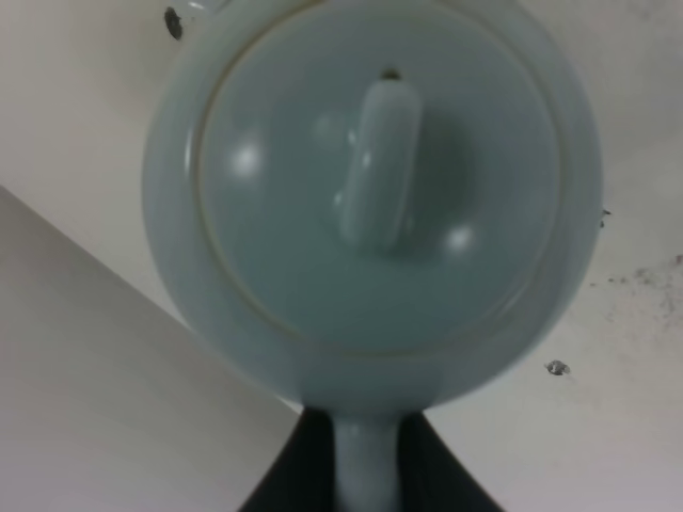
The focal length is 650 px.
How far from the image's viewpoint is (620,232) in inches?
9.19

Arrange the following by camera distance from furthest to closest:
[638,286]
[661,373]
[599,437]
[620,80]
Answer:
[599,437]
[661,373]
[638,286]
[620,80]

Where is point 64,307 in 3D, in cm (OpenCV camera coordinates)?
(-18.8, 3.7, 44.6)

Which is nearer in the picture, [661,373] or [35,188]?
[661,373]

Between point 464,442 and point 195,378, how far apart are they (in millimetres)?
193

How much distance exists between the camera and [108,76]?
283 millimetres

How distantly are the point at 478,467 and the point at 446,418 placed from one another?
53mm

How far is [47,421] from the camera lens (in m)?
0.44

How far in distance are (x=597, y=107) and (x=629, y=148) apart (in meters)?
0.02

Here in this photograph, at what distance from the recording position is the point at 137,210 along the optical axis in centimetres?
35.5

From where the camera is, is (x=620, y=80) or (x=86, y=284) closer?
(x=620, y=80)

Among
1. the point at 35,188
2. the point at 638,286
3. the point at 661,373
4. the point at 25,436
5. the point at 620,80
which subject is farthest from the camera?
the point at 25,436

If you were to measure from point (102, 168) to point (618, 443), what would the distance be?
29.8 cm

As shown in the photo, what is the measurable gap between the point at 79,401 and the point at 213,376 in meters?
0.09

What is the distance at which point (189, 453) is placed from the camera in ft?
1.52

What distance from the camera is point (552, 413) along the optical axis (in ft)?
1.09

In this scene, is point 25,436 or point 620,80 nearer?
point 620,80

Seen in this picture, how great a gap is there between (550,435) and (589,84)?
215 mm

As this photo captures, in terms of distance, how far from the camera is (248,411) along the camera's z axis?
0.47m

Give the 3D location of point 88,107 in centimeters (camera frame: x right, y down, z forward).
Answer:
(-11.8, -6.9, 30.6)

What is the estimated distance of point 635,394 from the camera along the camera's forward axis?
0.29m

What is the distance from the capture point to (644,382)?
28.7 cm

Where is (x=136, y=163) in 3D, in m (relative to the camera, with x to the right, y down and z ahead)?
(-0.101, -0.045, 0.322)
